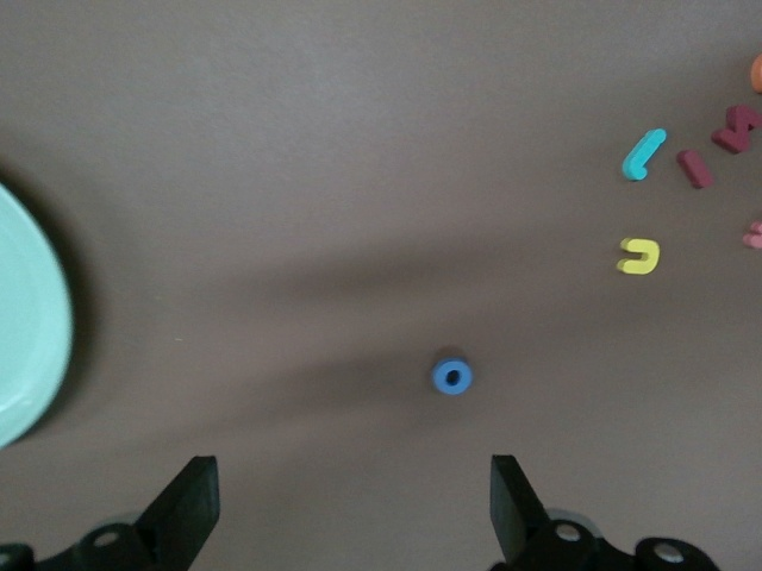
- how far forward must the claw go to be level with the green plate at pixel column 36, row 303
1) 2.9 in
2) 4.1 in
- 2
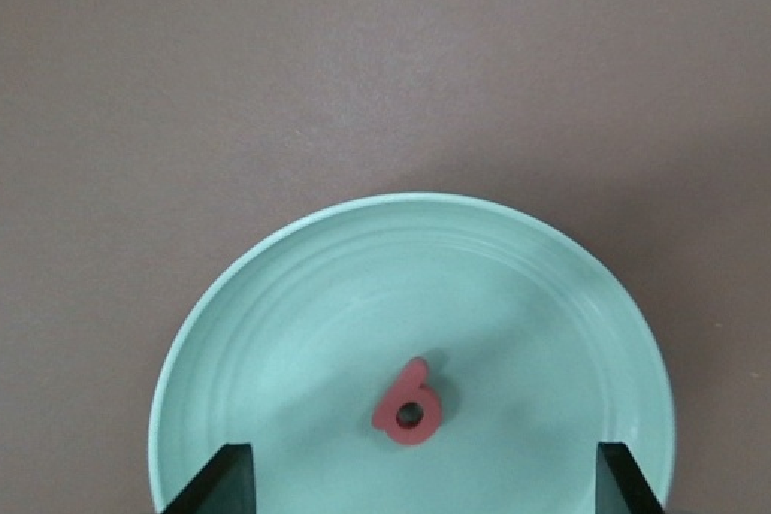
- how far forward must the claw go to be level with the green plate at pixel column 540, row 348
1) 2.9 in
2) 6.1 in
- 1
